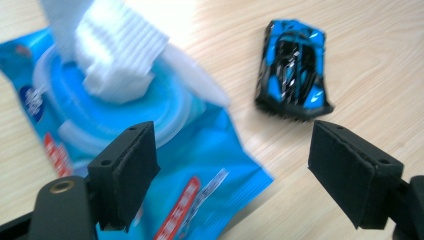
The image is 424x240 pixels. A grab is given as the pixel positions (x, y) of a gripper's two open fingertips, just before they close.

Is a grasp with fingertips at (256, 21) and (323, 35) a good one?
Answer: No

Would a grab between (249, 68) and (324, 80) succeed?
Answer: Yes

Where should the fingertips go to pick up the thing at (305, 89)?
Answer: [[252, 53], [326, 62]]

